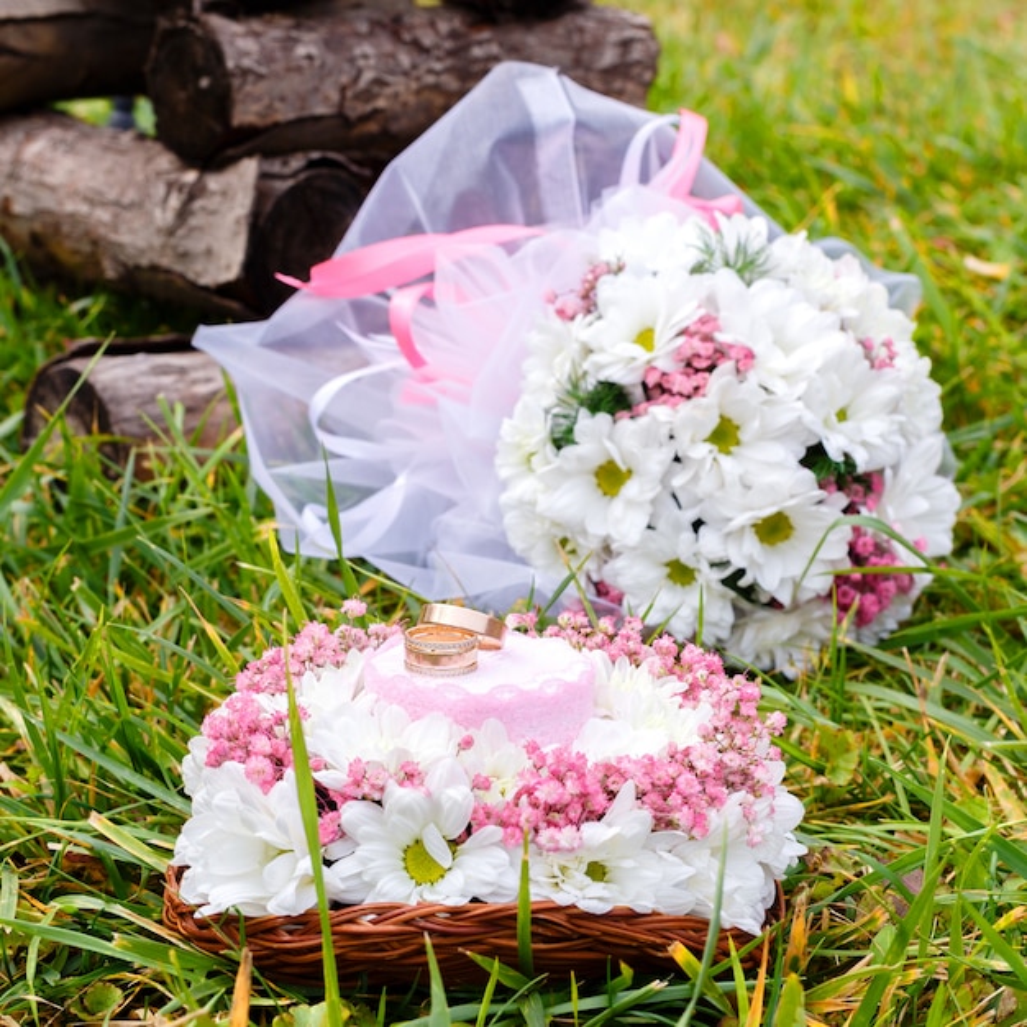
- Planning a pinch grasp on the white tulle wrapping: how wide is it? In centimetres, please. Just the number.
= 24.0
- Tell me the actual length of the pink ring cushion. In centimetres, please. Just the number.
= 7.0
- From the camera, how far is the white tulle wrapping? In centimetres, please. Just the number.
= 86.3
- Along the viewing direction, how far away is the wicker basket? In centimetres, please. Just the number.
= 61.1
